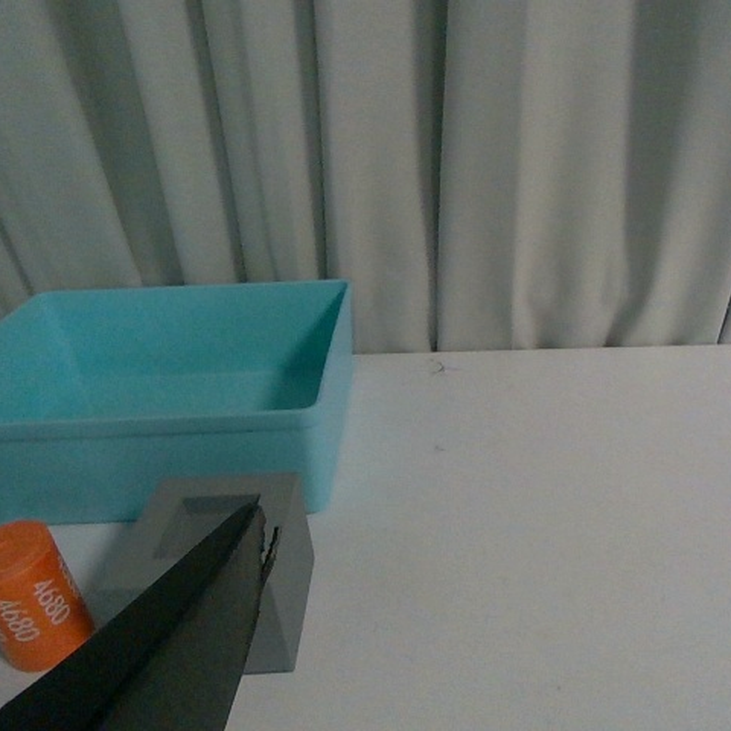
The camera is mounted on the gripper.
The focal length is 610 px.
(1) What planar move lines the claw up with the orange cylinder at (11,570), no forward motion?
1: 24.0 centimeters left, 18.7 centimeters up
2: 24.0 centimeters right, 18.7 centimeters down
3: 24.0 centimeters left, 18.7 centimeters down
4: 24.0 centimeters right, 18.7 centimeters up
Solution: 3
(2) Report the distance the gray cube at (186,506) lies ahead of the fingertips along the gripper's heading.
1: 9.9 centimeters
2: 20.6 centimeters
Solution: 2
(3) Determine the left-right offset of the gray cube at (186,506) from the fingertips.
1: 16.4 centimeters right
2: 16.4 centimeters left
Solution: 2
(4) Along the direction of approach, how far does the orange cylinder at (11,570) lie ahead of the tips?
1: 15.3 centimeters
2: 8.2 centimeters
Solution: 1
